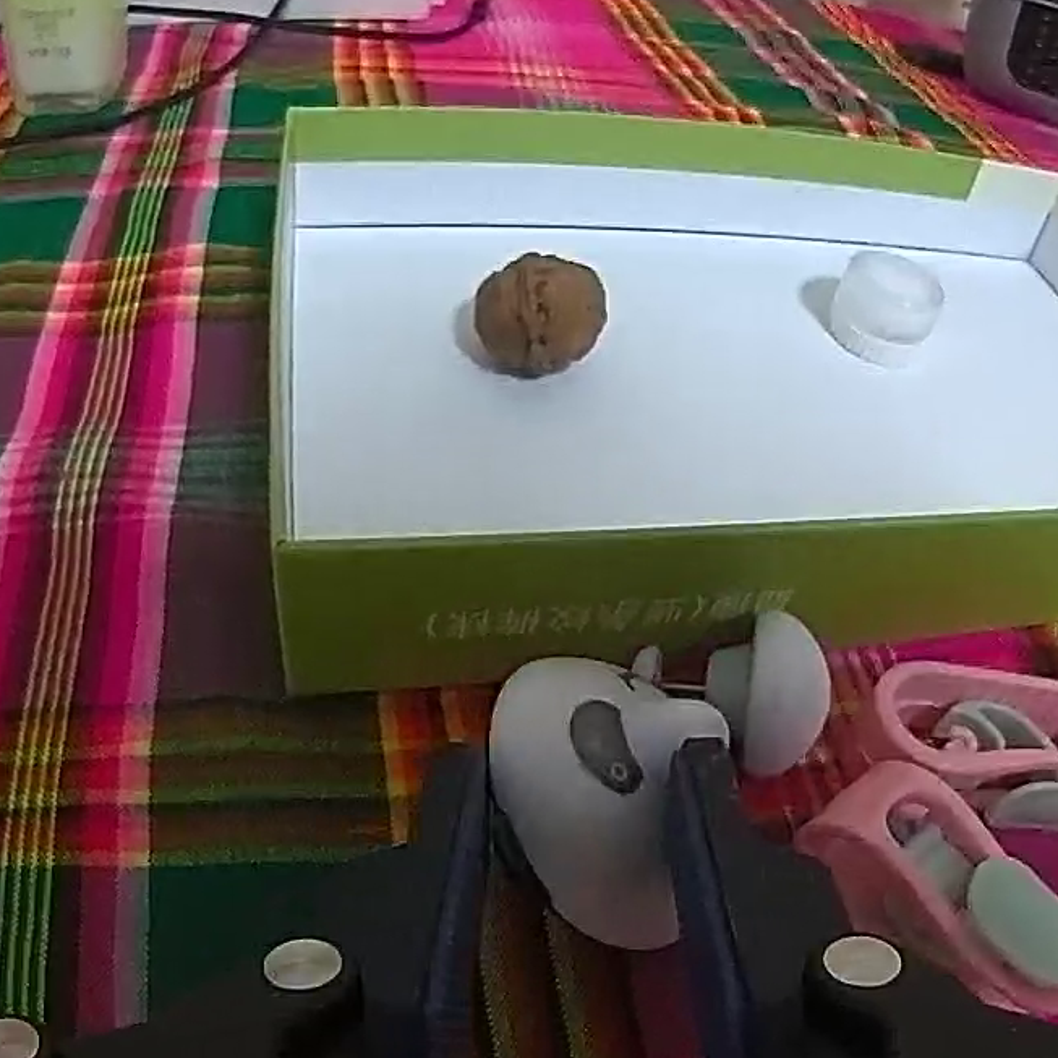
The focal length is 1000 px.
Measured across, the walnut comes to 3 cm.
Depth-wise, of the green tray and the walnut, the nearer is the green tray.
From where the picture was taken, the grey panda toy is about 11 cm away.
